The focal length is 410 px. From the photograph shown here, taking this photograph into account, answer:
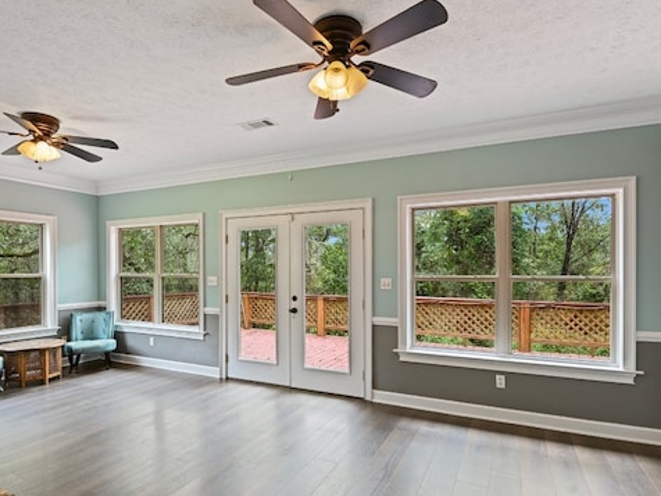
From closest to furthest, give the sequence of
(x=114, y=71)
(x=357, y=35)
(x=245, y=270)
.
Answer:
1. (x=357, y=35)
2. (x=114, y=71)
3. (x=245, y=270)

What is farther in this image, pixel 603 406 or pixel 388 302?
pixel 388 302

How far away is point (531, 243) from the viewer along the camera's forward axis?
386 cm

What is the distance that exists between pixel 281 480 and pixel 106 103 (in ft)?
10.3

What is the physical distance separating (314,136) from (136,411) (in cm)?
325

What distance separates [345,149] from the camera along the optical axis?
4.47 metres

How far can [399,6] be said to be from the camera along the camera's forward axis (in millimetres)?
2151

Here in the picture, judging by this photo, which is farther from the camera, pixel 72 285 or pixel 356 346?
pixel 72 285

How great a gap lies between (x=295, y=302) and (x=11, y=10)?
3.45m

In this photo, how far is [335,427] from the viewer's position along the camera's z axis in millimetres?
3575

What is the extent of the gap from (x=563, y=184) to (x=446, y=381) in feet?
6.81

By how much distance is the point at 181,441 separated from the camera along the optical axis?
3.27m

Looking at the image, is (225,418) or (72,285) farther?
(72,285)

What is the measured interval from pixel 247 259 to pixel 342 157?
1.73 meters

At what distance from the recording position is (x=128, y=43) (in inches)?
96.8

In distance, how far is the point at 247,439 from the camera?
10.9 feet

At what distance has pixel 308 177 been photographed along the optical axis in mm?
4761

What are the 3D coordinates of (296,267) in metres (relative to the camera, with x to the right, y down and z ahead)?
(-0.40, 0.24, 4.79)

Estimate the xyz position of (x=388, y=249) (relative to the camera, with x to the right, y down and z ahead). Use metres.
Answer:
(0.60, 0.02, 4.31)

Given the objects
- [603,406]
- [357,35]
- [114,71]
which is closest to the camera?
[357,35]

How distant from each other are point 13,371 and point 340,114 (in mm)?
4878

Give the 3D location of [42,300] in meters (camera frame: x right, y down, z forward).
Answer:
(-3.98, 0.74, 5.59)

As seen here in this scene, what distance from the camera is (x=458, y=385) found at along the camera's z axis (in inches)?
154
